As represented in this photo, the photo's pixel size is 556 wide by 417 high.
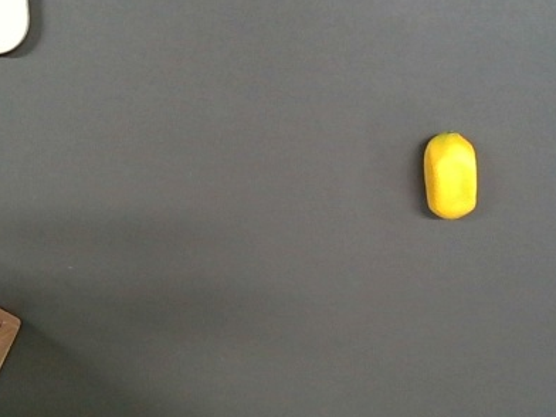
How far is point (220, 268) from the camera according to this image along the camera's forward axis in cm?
56.7

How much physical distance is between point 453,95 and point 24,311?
1.612 feet

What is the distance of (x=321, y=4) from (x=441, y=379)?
1.347 ft

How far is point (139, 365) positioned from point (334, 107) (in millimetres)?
346

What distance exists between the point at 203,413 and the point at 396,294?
257mm

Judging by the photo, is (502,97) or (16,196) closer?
(502,97)

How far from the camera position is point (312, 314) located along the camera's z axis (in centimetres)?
57.7

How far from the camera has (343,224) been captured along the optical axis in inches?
21.75

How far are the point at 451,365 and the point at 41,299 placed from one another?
17.70 inches

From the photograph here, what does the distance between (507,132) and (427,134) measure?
7.7cm

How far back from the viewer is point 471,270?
22.12 inches

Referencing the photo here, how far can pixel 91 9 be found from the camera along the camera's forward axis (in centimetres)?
50.7

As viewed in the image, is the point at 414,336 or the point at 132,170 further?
the point at 414,336

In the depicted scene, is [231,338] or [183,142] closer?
[183,142]

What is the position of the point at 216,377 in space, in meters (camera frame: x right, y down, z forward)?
(-0.069, 0.189, 0.599)

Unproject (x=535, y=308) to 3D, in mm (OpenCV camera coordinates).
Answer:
(275, 107, 571)

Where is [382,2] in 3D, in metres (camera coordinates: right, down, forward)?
(0.094, -0.185, 0.500)

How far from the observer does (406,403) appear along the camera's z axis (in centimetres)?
60.3

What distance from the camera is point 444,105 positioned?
1.710 feet

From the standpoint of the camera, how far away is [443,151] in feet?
1.621

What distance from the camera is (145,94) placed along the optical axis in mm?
525
